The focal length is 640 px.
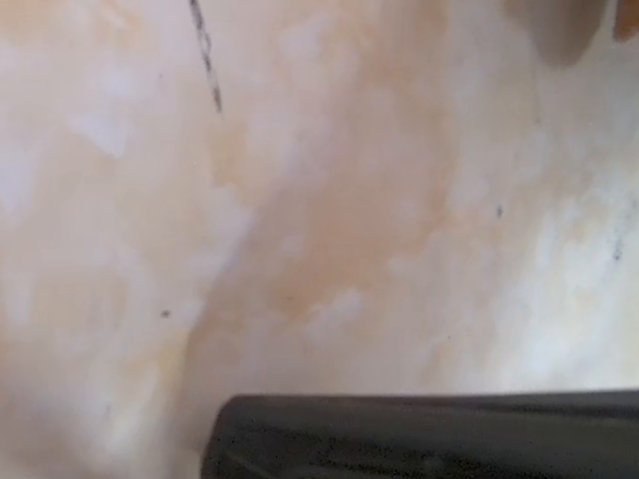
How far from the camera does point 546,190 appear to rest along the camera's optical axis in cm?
19.5

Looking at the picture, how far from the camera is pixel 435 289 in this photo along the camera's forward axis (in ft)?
0.530

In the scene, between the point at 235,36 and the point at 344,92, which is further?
the point at 344,92

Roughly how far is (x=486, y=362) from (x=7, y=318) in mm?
126

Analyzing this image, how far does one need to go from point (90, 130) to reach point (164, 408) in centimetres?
4.5

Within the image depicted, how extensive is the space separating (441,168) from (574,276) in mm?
68

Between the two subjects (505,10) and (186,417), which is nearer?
(186,417)

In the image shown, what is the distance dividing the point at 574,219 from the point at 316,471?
0.132 m

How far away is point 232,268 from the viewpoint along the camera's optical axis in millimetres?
115

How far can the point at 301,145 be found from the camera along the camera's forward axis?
12.7 centimetres

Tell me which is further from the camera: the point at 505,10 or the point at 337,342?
the point at 505,10

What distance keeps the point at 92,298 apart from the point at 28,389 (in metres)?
0.016

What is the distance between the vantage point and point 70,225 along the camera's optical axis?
0.297ft

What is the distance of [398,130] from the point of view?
14.8 centimetres

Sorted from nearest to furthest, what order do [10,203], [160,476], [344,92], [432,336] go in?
[10,203]
[160,476]
[344,92]
[432,336]

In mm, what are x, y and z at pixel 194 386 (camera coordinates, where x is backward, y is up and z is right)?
(-110, -24, -21)

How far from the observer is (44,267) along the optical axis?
8.7cm

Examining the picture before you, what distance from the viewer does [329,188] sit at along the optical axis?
133mm

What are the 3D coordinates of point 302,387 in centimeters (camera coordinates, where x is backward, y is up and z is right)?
(-13.0, -2.7, -0.4)

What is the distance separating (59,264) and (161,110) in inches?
1.15

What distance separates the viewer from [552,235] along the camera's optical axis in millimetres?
199

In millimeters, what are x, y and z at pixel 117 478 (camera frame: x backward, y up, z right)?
(-98, -36, -32)

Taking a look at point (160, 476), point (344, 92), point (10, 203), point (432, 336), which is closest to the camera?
point (10, 203)
